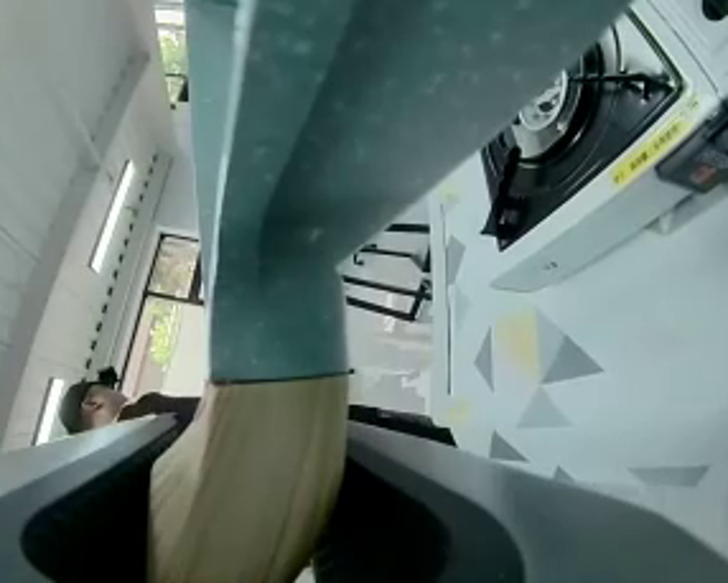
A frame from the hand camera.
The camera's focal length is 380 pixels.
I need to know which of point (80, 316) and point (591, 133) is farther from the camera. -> point (80, 316)
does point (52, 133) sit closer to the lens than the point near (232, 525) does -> no
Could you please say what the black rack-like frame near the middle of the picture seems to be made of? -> It seems to be made of metal.
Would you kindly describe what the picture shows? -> A tilted close-up view shows a large teal and tan object between the gripper's jaws, with a gas stove on a patterned surface to the right and a person wearing a cap in the background.
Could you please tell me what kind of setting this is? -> An indoor room with a cooking area
